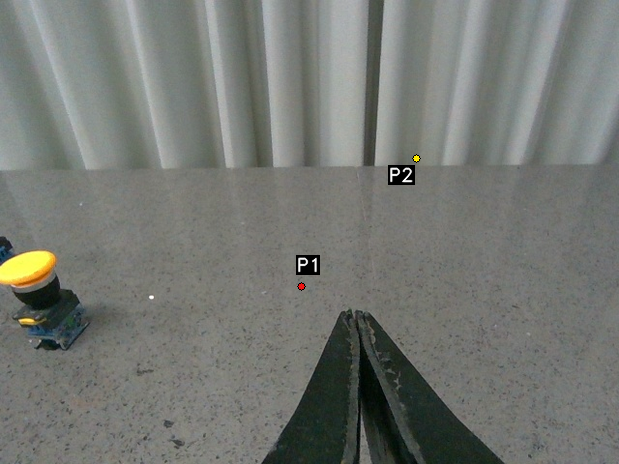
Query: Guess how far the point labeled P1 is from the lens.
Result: 37.8 centimetres, roughly.
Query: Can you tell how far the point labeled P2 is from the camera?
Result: 68.7 centimetres from the camera.
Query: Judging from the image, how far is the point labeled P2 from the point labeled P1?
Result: That's roughly 41.3 centimetres.
